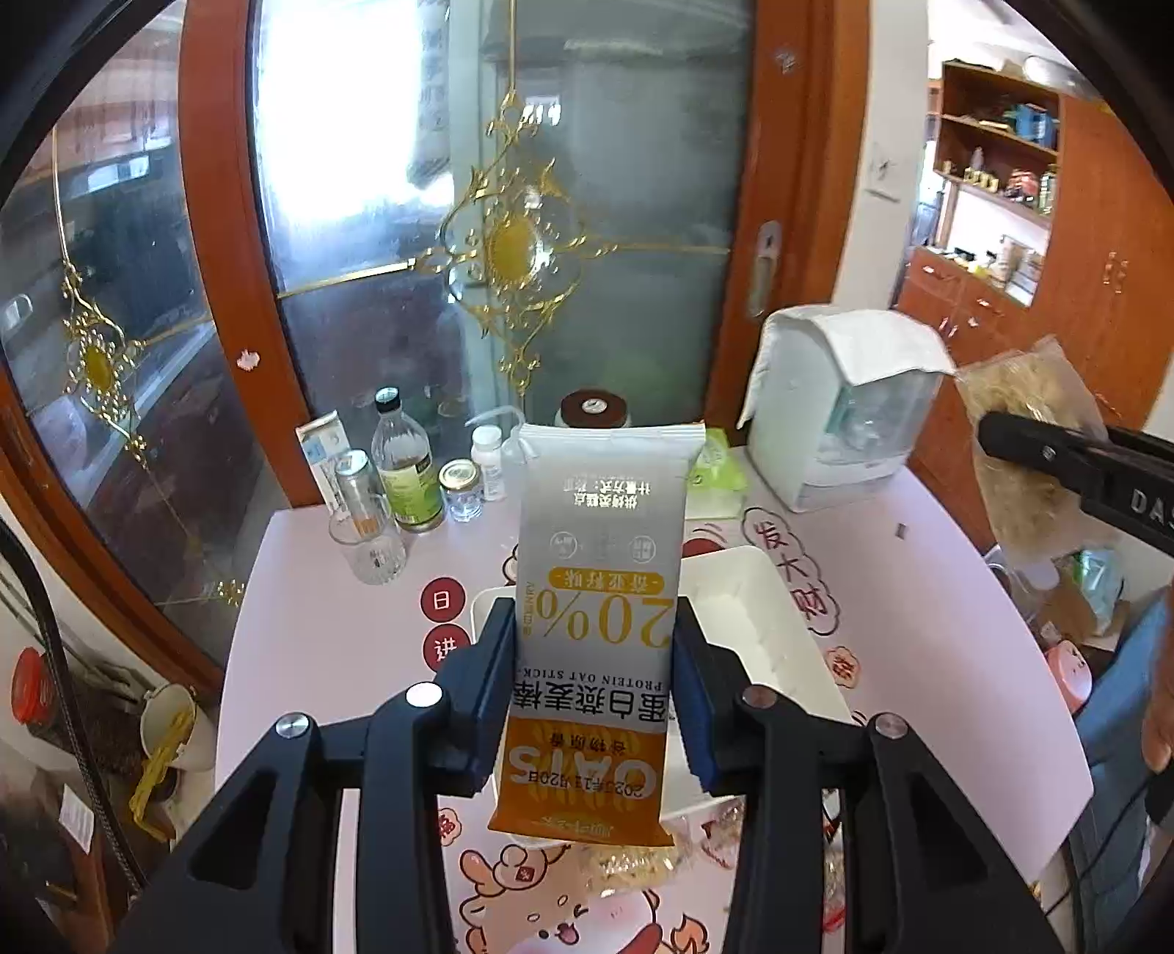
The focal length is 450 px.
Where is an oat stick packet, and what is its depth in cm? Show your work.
Position in the image: (599, 632)
Edges: (518, 626), (670, 638)
Apparent size = sqrt((670 - 518)^2 + (638 - 626)^2) = 152 px
Real size: about 3.8 cm
Depth = focal length * real size / apparent size = 450 * 3.8 / 152 = 11.2 cm
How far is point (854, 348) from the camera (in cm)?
44.5
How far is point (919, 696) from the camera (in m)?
0.409
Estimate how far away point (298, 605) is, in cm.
49.0
